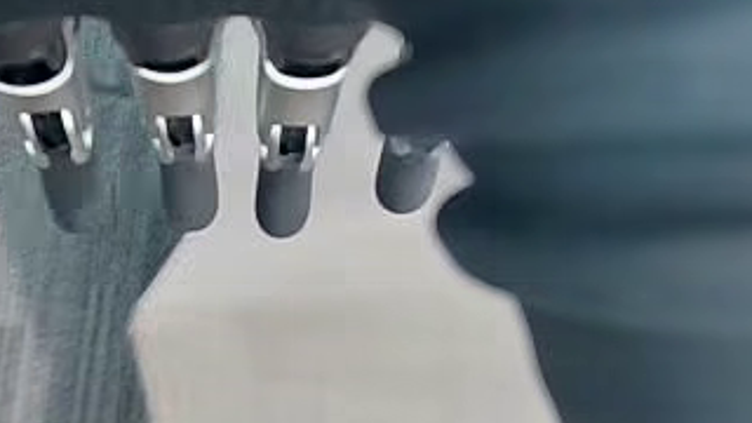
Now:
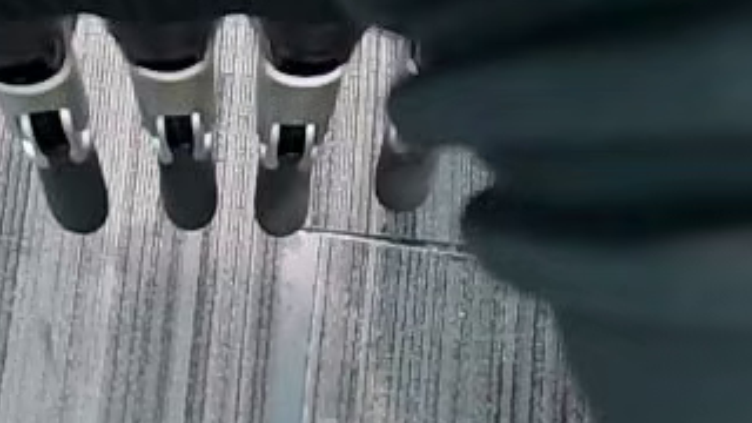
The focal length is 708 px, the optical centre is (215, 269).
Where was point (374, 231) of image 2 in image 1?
out of view
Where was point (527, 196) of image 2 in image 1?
on the gripper
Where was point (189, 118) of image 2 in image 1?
on the gripper
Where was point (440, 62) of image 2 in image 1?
on the gripper
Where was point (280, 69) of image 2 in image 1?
on the gripper
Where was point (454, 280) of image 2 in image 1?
hidden
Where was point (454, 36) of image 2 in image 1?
on the gripper
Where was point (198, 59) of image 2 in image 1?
on the gripper
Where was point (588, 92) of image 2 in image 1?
on the gripper
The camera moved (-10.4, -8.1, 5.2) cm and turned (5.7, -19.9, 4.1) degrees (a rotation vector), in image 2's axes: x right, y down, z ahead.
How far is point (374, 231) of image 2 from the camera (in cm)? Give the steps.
Same point in image 1: out of view, so can't triangulate
Depth ~ 54.7 cm
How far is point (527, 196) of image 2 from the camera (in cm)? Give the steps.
Same point in image 1: it moves with the camera, so can't triangulate
Depth ~ 6.8 cm
